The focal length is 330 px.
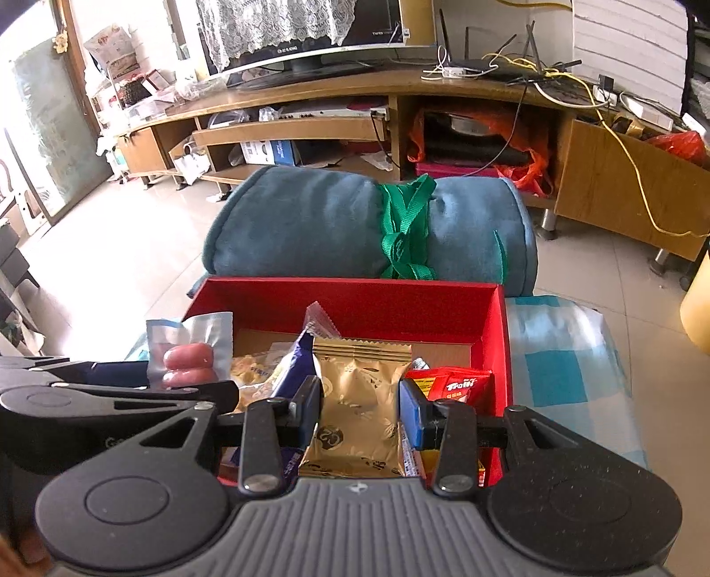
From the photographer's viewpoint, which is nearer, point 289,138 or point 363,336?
point 363,336

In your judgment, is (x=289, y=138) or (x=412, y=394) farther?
(x=289, y=138)

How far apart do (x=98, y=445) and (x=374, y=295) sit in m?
0.230

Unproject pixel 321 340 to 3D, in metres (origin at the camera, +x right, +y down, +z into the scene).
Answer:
(-0.017, 0.014, 0.148)

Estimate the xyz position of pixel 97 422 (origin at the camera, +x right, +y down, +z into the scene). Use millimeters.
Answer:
(-83, 36, 76)

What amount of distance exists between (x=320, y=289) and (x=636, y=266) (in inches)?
35.00

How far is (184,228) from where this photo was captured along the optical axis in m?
1.065

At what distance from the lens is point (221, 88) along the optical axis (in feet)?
3.464

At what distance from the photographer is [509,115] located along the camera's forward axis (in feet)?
1.996

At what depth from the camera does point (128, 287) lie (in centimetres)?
90.3

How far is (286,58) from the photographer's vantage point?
31.27 inches

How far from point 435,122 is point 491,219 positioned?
21.20 inches

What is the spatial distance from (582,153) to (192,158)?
1245 mm

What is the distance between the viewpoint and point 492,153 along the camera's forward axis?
2.214ft

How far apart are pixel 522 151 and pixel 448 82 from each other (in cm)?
23.0

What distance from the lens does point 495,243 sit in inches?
11.97

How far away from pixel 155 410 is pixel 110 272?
1.271 meters

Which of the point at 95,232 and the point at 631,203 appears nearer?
the point at 631,203

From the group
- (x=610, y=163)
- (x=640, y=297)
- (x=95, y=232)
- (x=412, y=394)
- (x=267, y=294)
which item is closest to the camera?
(x=412, y=394)

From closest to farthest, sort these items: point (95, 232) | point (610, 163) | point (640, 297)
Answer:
point (610, 163)
point (640, 297)
point (95, 232)

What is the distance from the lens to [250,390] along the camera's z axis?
240mm

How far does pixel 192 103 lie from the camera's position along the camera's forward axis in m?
0.969

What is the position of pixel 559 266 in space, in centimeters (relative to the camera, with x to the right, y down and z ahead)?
(49.8, -10.5, 70.9)
